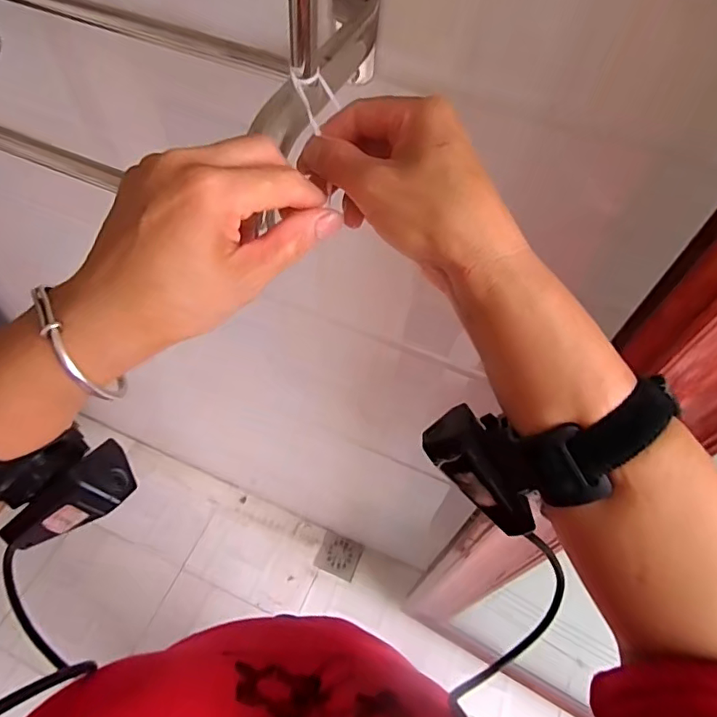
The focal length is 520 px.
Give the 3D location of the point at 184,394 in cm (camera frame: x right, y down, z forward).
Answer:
(-50.0, 10.1, 148.6)

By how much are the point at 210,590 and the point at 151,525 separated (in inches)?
8.93

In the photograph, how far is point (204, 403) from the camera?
4.895ft

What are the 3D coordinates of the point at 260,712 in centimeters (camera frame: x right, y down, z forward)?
(-4.8, 17.2, 25.9)

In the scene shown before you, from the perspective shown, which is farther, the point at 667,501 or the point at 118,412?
the point at 118,412

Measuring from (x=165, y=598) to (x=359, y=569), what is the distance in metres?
0.480

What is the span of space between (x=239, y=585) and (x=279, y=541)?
5.54 inches

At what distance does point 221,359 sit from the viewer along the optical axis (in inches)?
59.13

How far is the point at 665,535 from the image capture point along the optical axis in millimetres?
218

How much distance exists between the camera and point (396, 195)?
22.3 centimetres

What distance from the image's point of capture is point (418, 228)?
222 millimetres

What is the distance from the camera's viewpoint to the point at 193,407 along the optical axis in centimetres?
148.9

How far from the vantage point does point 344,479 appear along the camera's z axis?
143.3 centimetres

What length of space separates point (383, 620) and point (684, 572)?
1.233 metres

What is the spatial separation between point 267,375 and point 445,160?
132.9cm

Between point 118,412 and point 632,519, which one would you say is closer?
point 632,519

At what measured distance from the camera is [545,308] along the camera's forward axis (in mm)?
213

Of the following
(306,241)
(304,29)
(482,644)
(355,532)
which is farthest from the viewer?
(355,532)

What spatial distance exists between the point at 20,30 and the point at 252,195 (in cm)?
84.2

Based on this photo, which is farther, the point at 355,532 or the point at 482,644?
the point at 355,532

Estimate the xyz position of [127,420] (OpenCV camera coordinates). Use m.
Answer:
(-0.648, 0.174, 1.457)

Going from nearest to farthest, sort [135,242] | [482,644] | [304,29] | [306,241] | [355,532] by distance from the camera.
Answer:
[135,242] → [306,241] → [304,29] → [482,644] → [355,532]

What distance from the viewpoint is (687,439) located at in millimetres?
226
